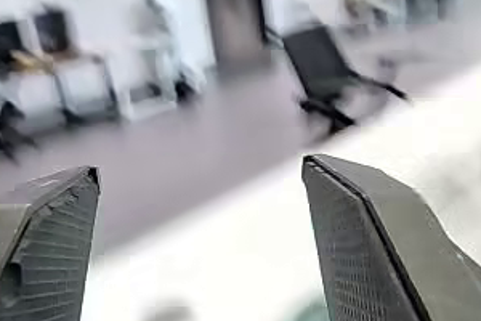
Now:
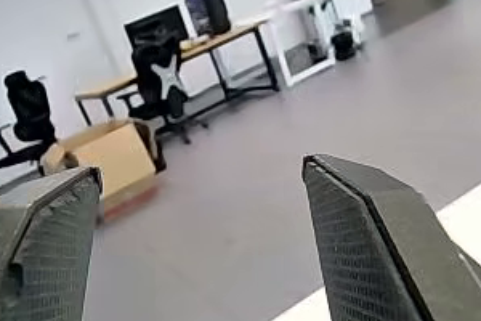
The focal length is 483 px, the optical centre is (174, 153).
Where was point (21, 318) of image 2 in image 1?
on the gripper
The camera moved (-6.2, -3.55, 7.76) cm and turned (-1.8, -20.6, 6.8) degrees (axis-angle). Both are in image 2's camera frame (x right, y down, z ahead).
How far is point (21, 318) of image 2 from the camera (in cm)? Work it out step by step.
Same point in image 1: it moves with the camera, so can't triangulate
Depth: about 6.5 cm
